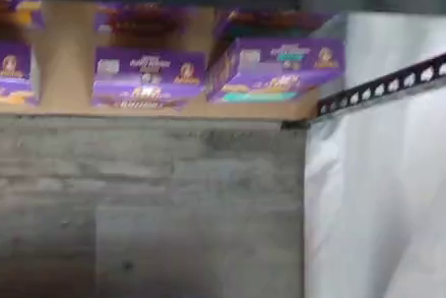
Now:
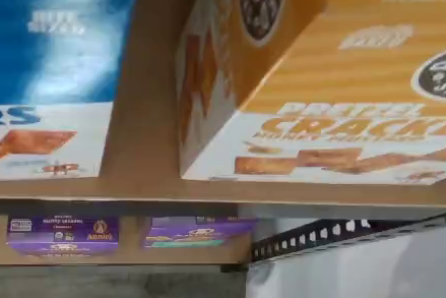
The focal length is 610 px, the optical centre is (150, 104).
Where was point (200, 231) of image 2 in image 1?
[282, 80]
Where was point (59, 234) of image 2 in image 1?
[146, 76]
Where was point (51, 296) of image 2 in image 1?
[116, 147]
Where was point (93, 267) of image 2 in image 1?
[157, 122]
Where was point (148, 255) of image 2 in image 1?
[215, 109]
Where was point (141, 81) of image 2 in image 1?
out of view
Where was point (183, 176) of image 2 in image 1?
out of view
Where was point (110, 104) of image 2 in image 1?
out of view
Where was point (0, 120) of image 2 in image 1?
out of view
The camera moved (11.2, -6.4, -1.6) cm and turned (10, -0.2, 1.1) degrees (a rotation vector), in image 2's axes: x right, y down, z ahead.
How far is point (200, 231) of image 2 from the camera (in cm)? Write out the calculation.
Same point in image 1: (282, 80)
Lens distortion: small
With the camera's turn undone = (282, 80) rotated by (-10, 0.2, -1.1) degrees = (286, 184)
Disparity in x = 286 - 200 = 86 px
Pixels from centre = 286 - 150 = 136 px
Depth = (focal length × move right - pixels from centre × move ahead) / disparity = (610 × 11.2 - 136 × (-1.6)) / 86 = (6832 - (-217.6)) / 86 = 7049.6 / 86 = 82.0 cm
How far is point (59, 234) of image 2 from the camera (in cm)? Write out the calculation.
Same point in image 1: (146, 76)
Lens distortion: small
With the camera's turn undone = (146, 76) rotated by (-10, 0.2, -1.1) degrees = (149, 183)
Disparity in x = 149 - 59 = 90 px
Pixels from centre = 149 - 150 = -1 px
Depth = (focal length × move right - pixels from centre × move ahead) / disparity = (610 × 11.2 - (-1) × (-1.6)) / 90 = (6832 - 1.6) / 90 = 6830.4 / 90 = 75.9 cm
